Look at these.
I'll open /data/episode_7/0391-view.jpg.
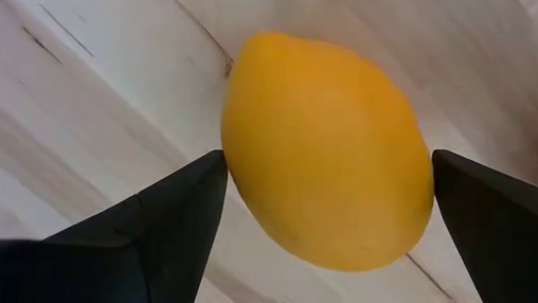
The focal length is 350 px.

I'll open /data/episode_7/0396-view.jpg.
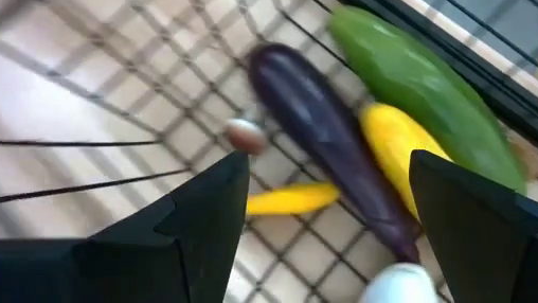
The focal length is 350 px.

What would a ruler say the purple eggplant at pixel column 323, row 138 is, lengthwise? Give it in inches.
5.9

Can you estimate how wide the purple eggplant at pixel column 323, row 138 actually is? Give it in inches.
1.3

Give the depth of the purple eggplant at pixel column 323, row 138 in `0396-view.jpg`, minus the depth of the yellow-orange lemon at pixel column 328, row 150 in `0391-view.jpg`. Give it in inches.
4.5

